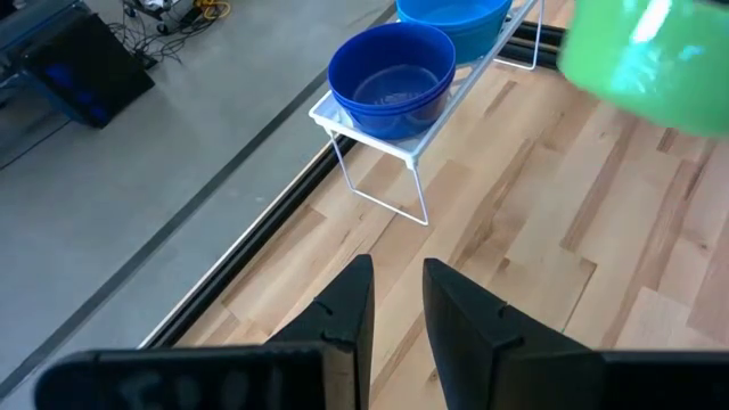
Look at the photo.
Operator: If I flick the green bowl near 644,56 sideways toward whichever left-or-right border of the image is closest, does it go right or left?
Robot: right
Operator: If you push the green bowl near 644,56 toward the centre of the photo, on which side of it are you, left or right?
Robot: right
